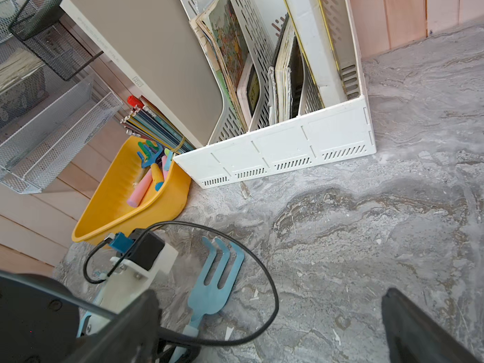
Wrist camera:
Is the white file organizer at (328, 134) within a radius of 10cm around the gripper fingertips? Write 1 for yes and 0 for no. 0
